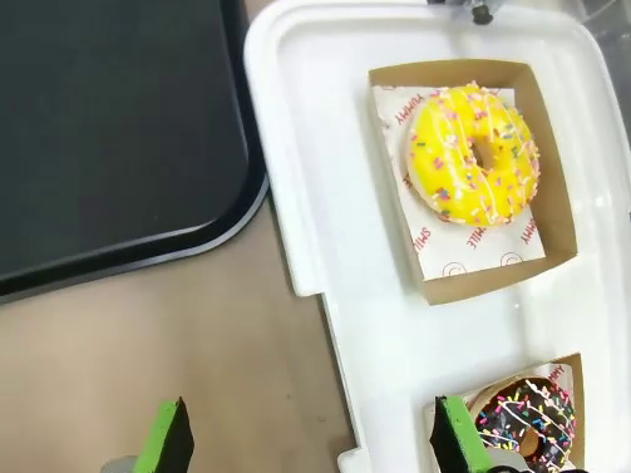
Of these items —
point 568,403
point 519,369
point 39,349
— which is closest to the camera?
point 39,349

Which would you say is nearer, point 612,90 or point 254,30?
point 254,30

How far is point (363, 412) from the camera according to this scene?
0.270 meters

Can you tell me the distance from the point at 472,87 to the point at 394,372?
0.193 m

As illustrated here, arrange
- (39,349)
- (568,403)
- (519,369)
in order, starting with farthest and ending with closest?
(519,369) > (568,403) > (39,349)

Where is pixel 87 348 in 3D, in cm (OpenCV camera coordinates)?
(-13.5, 6.3, 23.8)

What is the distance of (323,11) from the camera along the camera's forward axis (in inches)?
10.27

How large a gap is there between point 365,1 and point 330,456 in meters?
0.295

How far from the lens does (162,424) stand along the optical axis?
0.384 ft

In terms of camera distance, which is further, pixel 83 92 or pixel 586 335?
pixel 586 335

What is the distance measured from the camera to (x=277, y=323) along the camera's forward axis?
268 millimetres

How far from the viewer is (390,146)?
272 millimetres

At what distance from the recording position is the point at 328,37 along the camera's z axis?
274 millimetres

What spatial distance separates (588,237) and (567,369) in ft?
0.376

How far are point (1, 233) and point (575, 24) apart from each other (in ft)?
1.509

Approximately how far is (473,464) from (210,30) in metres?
0.274

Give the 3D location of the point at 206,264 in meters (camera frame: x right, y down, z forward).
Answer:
(-0.064, 0.016, 0.259)

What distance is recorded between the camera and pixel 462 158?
25.8cm

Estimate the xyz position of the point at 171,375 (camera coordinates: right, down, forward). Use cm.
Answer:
(-8.6, 8.1, 25.0)

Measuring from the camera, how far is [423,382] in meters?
0.283

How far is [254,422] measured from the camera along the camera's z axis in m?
0.259

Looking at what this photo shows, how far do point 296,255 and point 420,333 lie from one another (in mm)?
103

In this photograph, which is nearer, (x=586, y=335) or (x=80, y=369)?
(x=80, y=369)
